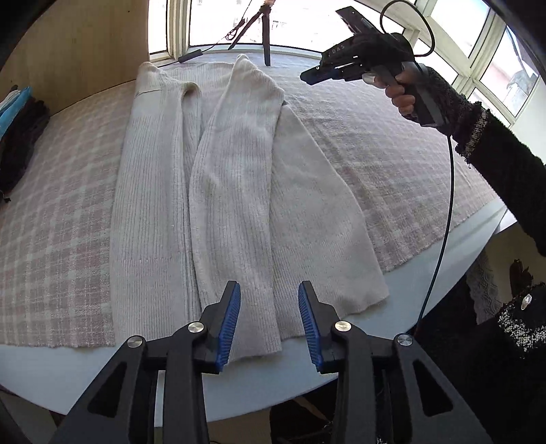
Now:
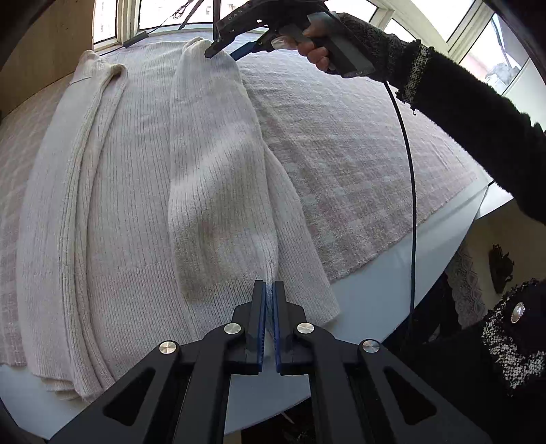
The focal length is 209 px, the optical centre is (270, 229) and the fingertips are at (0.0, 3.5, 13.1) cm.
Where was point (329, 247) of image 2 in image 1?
[380, 248]
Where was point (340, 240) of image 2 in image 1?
[387, 244]
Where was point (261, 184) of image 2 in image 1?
[334, 203]
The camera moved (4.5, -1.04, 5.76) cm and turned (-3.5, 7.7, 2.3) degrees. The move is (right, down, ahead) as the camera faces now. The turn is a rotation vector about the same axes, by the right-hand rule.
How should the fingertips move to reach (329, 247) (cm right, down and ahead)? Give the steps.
Match in image 1: (380, 248)
Lens distortion: too large to triangulate
Depth ≈ 16.2 cm
Right of the camera = (x - centre x) × depth / focal length = (329 - 270) × 16.2 / 209 = 4.6 cm
Down from the camera = (y - centre y) × depth / focal length = (247 - 229) × 16.2 / 209 = 1.4 cm
Offset = (right, down, depth) - fingertips = (4.6, 1.4, 16.2) - (0.0, 3.5, 13.1) = (4.6, -2.1, 3.1) cm
Would the fingertips close on that exact spot? no
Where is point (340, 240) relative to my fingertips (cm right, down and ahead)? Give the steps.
Match in image 1: (387, 244)
Lens distortion: too large to triangulate
Depth ≈ 16.8 cm
Right of the camera ≈ 5.9 cm
Down from the camera ≈ 0.9 cm
Offset = (right, down, depth) - fingertips = (5.9, 0.9, 16.8) - (0.0, 3.5, 13.1) = (5.9, -2.6, 3.7) cm
Would the fingertips close on that exact spot? no
